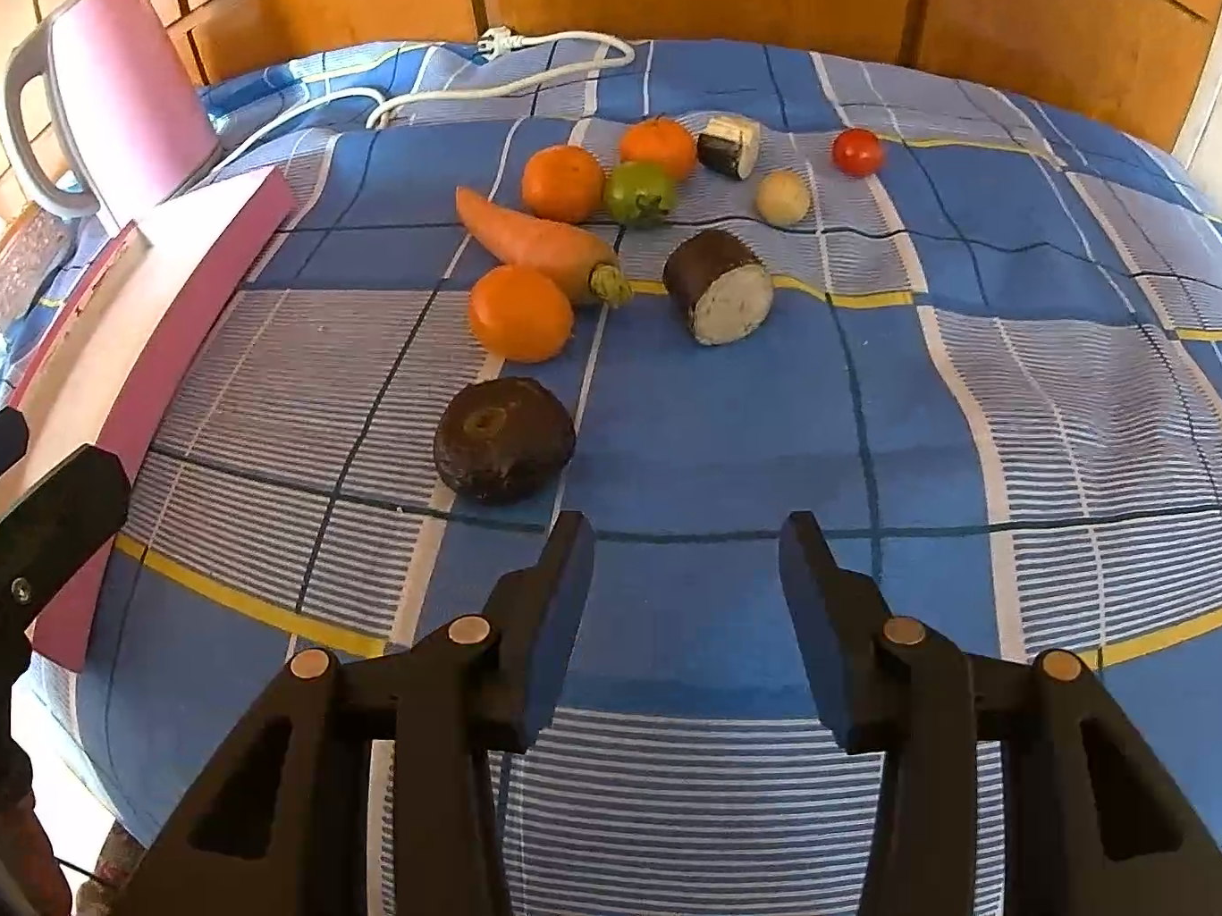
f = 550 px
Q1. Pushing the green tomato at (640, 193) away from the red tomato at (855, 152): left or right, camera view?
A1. left

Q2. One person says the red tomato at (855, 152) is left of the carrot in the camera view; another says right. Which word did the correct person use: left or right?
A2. right

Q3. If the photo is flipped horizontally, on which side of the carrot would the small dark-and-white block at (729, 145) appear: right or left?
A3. left

